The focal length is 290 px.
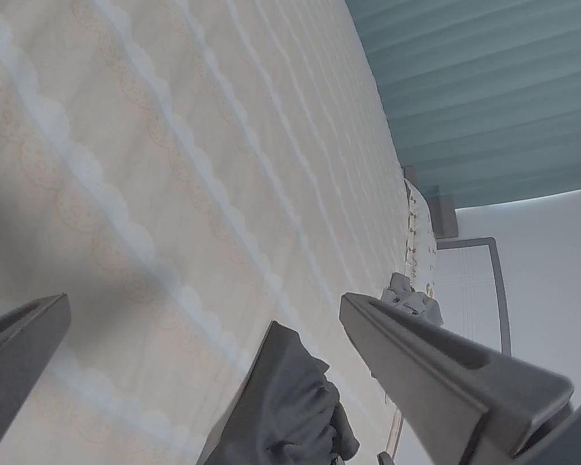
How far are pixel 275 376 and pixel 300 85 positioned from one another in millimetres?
349

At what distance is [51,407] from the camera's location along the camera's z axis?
107 millimetres

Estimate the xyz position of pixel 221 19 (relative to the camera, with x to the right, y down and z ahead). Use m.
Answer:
(-0.056, -0.197, 0.223)

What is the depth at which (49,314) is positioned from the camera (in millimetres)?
68

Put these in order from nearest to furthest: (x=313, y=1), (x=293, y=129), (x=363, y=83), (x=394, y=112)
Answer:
1. (x=293, y=129)
2. (x=313, y=1)
3. (x=363, y=83)
4. (x=394, y=112)

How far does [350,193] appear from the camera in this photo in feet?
1.829

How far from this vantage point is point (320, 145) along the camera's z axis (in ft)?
1.397

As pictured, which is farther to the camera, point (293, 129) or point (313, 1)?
point (313, 1)

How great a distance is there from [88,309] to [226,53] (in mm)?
233

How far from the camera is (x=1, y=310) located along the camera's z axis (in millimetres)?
88

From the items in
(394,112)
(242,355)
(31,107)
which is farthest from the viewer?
(394,112)

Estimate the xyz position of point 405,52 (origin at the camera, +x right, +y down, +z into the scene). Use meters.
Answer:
(0.636, -0.854, 1.321)

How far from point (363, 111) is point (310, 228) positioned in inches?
21.03

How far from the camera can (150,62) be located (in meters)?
0.155

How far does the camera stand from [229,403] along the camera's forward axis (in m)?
0.232

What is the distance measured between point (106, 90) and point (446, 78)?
1690mm

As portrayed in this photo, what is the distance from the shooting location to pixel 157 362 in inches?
6.60

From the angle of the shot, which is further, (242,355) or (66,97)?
(242,355)

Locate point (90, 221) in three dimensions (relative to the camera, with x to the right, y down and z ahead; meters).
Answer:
(-0.099, -0.001, 0.126)

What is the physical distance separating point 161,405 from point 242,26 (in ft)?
1.112

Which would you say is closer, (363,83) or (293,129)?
(293,129)

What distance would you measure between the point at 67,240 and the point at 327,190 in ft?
1.204

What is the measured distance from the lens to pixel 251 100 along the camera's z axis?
0.264 m
